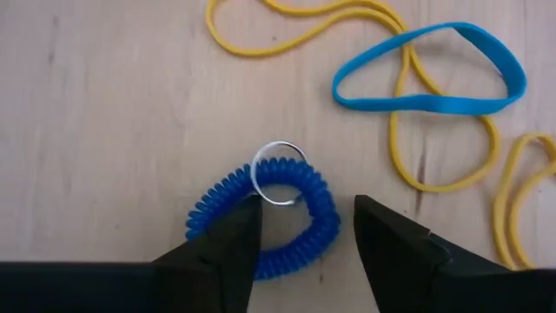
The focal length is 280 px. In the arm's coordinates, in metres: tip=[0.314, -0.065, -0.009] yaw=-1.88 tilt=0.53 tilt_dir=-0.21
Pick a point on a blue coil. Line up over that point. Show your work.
Blue coil: at (282, 260)
Spot straight below the gripper: (306, 208)
Gap right in the image ≈ -0.009 m
Gap up in the image ≈ -0.019 m
Image right, in the arm's axes = (cos(yaw), sin(yaw)) = (cos(-1.88), sin(-1.88)) = (-0.304, -0.953)
Image up, in the arm's axes = (-sin(yaw), cos(yaw)) = (0.953, -0.304)
Move = gap right × image right + gap up × image up = -0.009 × (-0.304, -0.953) + (-0.019) × (0.953, -0.304) = (-0.015, 0.014) m
Goal = tip + move = (0.314, -0.065) + (-0.015, 0.014) = (0.299, -0.051) m
Length of the move = √((-0.015)² + 0.014²) = 0.021 m
Lined up to begin with (within 0.02 m)? 0.021 ≥ 0.02, so no
